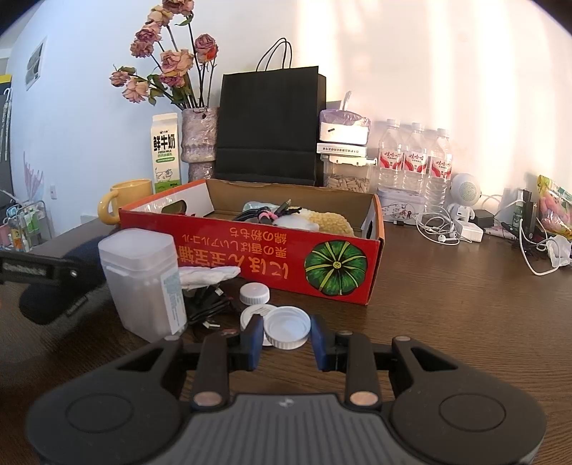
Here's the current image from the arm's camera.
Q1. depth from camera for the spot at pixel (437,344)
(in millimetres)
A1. 208 millimetres

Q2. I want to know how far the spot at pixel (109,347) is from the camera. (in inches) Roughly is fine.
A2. 7 inches

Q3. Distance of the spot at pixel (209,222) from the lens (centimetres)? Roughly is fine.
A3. 27 centimetres

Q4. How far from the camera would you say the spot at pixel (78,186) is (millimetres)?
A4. 1026 millimetres

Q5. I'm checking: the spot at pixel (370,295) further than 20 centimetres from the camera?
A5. yes

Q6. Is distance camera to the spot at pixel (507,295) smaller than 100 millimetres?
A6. no

